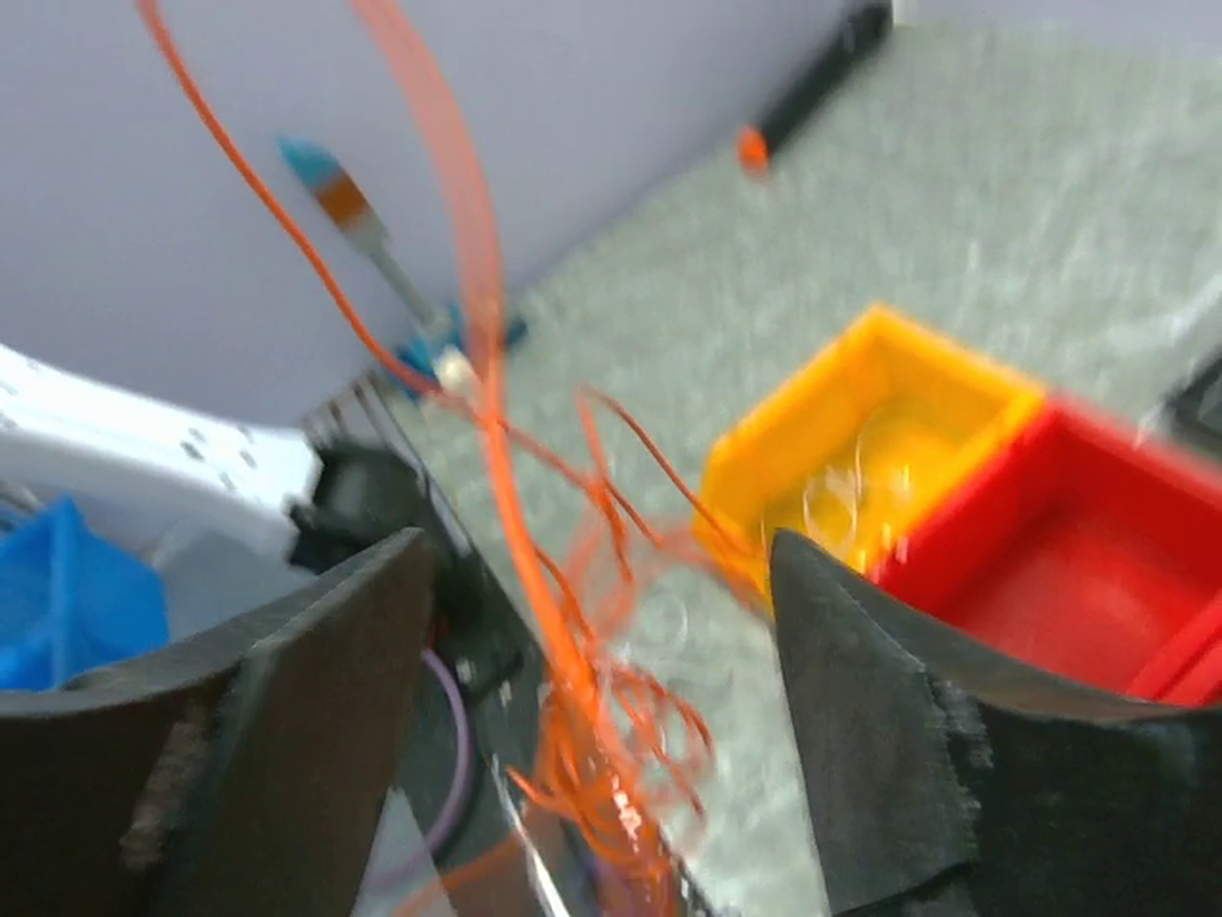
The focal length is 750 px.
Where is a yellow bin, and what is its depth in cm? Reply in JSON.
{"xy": [842, 459], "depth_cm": 49.8}
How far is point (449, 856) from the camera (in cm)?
43.8
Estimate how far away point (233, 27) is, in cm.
55.9
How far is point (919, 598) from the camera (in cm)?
39.8
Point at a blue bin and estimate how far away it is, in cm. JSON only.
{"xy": [83, 606], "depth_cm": 55.8}
